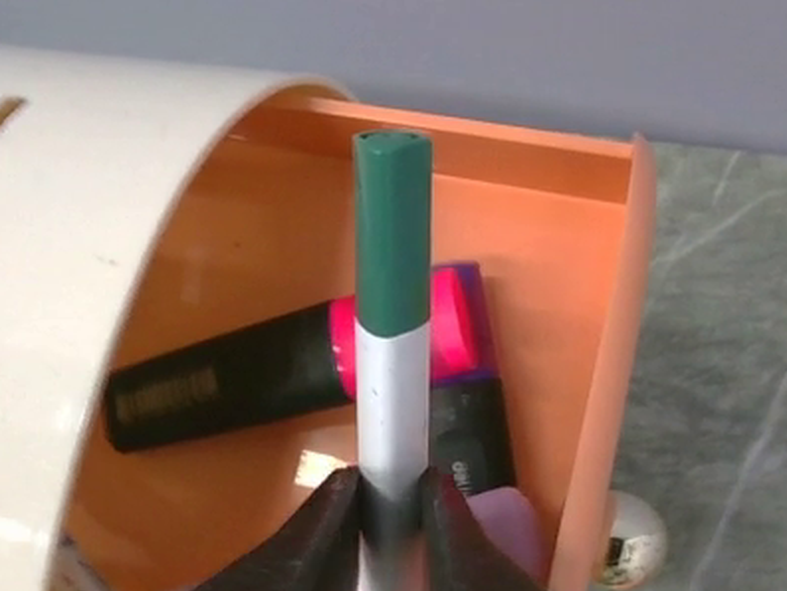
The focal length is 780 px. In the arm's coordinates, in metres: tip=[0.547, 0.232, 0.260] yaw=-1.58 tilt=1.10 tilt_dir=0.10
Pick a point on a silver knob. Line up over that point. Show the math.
Silver knob: at (631, 544)
Going straight down, the gripper lands at: (389, 487)
Offset right in the image ≈ 0.046 m
Offset up in the image ≈ -0.010 m
Image right, in the arm's axes = (cos(yaw), sin(yaw)) = (cos(-1.58), sin(-1.58)) = (-0.009, -1.000)
Image up, in the arm's axes = (-sin(yaw), cos(yaw)) = (1.000, -0.009)
Move = offset right * image right + offset up * image up = 0.046 * (-0.009, -1.000) + (-0.010) * (1.000, -0.009) = (-0.010, -0.046) m
New position = tip + move = (0.547, 0.232) + (-0.010, -0.046) = (0.537, 0.186) m
Distance to move = sqrt((-0.010)^2 + (-0.046)^2) = 0.047 m
Already lined up (within 0.02 m)? 0.047 >= 0.02, so no
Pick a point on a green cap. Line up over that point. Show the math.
Green cap: at (395, 236)
Going straight down, the gripper lands at: (389, 487)
Offset right in the image ≈ 0.010 m
Offset up in the image ≈ 0.033 m
Image right, in the arm's axes = (cos(yaw), sin(yaw)) = (cos(-1.58), sin(-1.58)) = (-0.009, -1.000)
Image up, in the arm's axes = (-sin(yaw), cos(yaw)) = (1.000, -0.009)
Move = offset right * image right + offset up * image up = 0.010 * (-0.009, -1.000) + 0.033 * (1.000, -0.009) = (0.033, -0.010) m
New position = tip + move = (0.547, 0.232) + (0.033, -0.010) = (0.580, 0.222) m
Distance to move = sqrt(0.033^2 + (-0.010)^2) = 0.034 m
Already lined up (within 0.02 m)? 0.034 >= 0.02, so no
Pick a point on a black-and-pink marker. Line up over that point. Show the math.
Black-and-pink marker: at (234, 381)
Going straight down, the gripper lands at: (389, 487)
Offset right in the image ≈ -0.051 m
Offset up in the image ≈ 0.031 m
Image right, in the arm's axes = (cos(yaw), sin(yaw)) = (cos(-1.58), sin(-1.58)) = (-0.009, -1.000)
Image up, in the arm's axes = (-sin(yaw), cos(yaw)) = (1.000, -0.009)
Move = offset right * image right + offset up * image up = -0.051 * (-0.009, -1.000) + 0.031 * (1.000, -0.009) = (0.031, 0.051) m
New position = tip + move = (0.547, 0.232) + (0.031, 0.051) = (0.578, 0.283) m
Distance to move = sqrt(0.031^2 + 0.051^2) = 0.060 m
Already lined up (within 0.02 m)? 0.060 >= 0.02, so no
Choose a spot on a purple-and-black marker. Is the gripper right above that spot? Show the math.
Purple-and-black marker: at (466, 425)
Going straight down, the gripper lands at: (389, 487)
Offset right in the image ≈ 0.008 m
Offset up in the image ≈ 0.020 m
Image right, in the arm's axes = (cos(yaw), sin(yaw)) = (cos(-1.58), sin(-1.58)) = (-0.009, -1.000)
Image up, in the arm's axes = (-sin(yaw), cos(yaw)) = (1.000, -0.009)
Move = offset right * image right + offset up * image up = 0.008 * (-0.009, -1.000) + 0.020 * (1.000, -0.009) = (0.020, -0.008) m
New position = tip + move = (0.547, 0.232) + (0.020, -0.008) = (0.567, 0.224) m
Distance to move = sqrt(0.020^2 + (-0.008)^2) = 0.022 m
Lined up (within 0.02 m)? 0.022 >= 0.02, so no
